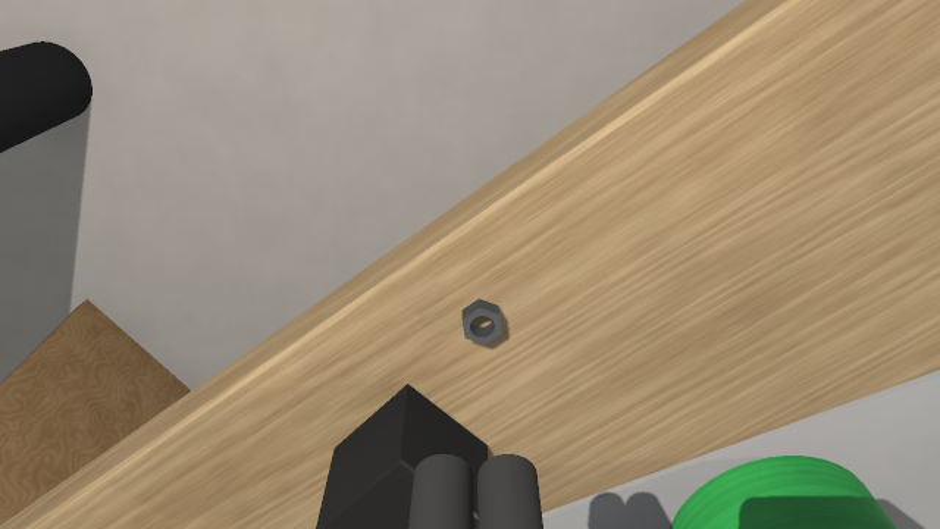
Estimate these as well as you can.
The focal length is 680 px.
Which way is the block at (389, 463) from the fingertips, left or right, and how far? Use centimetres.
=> Left 3 cm.
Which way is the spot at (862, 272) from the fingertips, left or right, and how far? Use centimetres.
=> Right 13 cm.
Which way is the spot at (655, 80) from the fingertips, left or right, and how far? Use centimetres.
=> Right 6 cm.
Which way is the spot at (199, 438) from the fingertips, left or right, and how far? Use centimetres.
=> Left 10 cm.
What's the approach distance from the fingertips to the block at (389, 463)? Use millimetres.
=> About 72 mm.
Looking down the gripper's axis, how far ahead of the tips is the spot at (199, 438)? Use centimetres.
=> About 11 cm.
